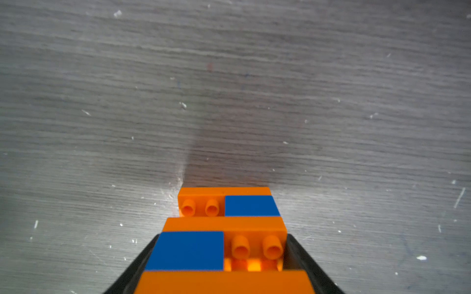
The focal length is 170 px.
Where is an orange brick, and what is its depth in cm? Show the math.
Location: (272, 282)
Edges: (138, 282), (310, 282)
Size in the image = 310 - 138 = 172 px
Actual size ≈ 5.9 cm
Depth = focal length × actual size / size in the image = 170 × 5.9 / 172 = 5.8 cm
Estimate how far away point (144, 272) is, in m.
0.06
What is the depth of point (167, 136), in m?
0.11
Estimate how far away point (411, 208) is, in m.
0.12
